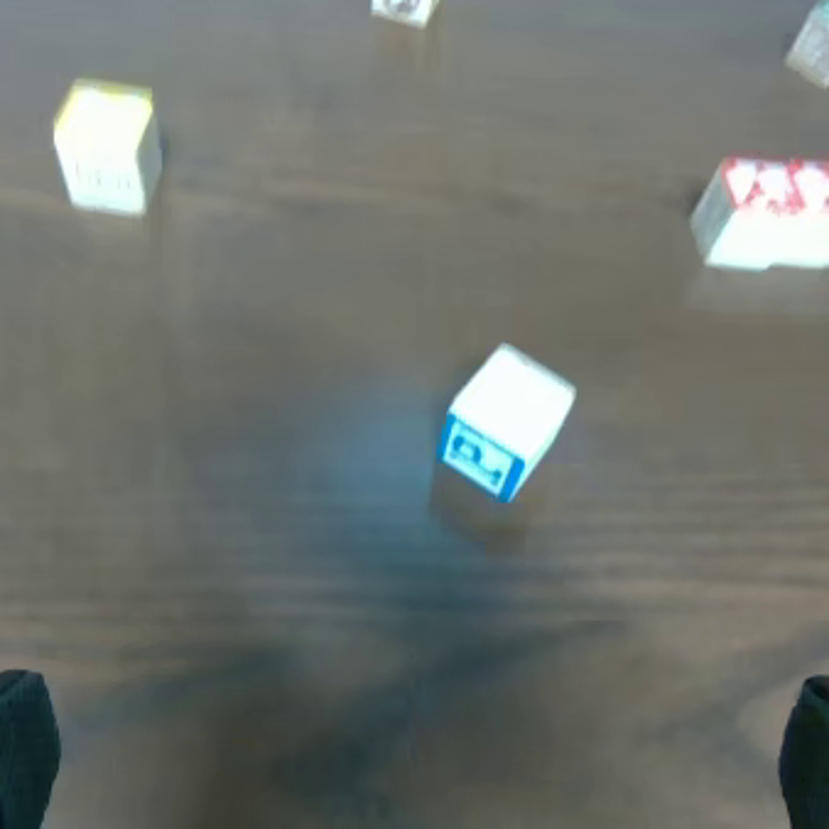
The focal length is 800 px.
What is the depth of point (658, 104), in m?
0.400
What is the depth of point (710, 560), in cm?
26.5
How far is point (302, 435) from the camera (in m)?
0.270
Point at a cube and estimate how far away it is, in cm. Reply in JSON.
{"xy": [513, 401], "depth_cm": 25.1}
